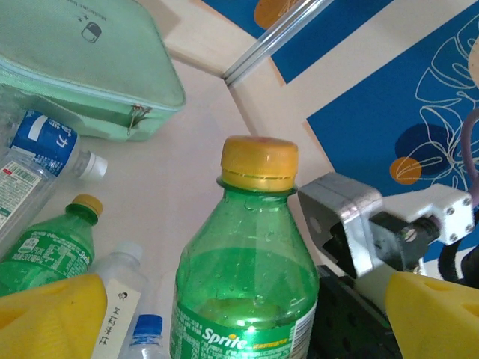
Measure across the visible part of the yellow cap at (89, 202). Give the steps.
Physical size: about 2.8 cm
Edge pixels: (76, 196), (102, 209)
Size in pixels = sqrt((102 - 76)^2 + (209 - 196)^2) = 29 px
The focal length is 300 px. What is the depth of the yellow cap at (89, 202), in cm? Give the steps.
Distance from the camera = focal length * physical size / size in pixels = 300 * 2.8 / 29 = 29.0 cm
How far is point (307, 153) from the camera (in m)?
0.754
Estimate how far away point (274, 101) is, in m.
0.803
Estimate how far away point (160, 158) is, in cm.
46.8
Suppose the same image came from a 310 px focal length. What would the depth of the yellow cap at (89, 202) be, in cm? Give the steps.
Distance from the camera = focal length * physical size / size in pixels = 310 * 2.8 / 29 = 29.9 cm
